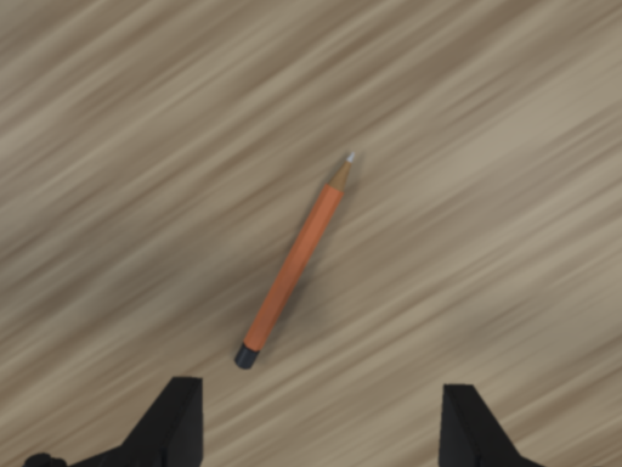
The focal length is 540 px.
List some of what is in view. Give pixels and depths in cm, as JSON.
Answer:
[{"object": "pencil", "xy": [293, 266], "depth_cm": 22.0}]

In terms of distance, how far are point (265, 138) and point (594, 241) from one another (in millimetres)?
143

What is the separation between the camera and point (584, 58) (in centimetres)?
20.6

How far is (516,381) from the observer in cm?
23.5

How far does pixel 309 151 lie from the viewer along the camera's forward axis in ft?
0.714

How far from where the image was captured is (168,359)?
0.239m

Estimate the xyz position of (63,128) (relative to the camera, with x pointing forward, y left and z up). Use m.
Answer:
(0.220, 0.099, 0.042)

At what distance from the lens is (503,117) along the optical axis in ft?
0.695

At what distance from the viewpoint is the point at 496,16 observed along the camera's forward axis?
8.03 inches

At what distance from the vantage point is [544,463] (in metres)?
0.243

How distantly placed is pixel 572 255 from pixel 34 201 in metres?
0.224

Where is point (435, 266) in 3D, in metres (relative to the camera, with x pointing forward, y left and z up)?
(0.226, -0.052, -0.014)

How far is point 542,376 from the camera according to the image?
23.4cm

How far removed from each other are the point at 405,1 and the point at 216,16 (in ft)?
0.239
